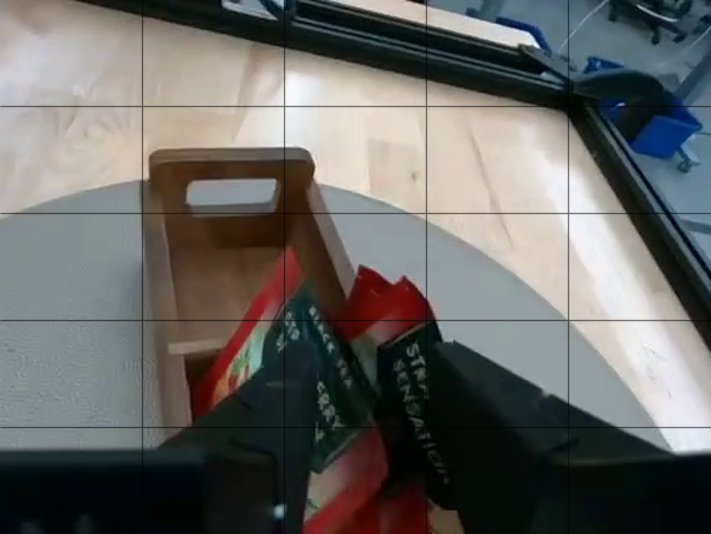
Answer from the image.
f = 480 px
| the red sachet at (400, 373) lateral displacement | 0.3 in right |
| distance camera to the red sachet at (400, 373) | 4.4 in |
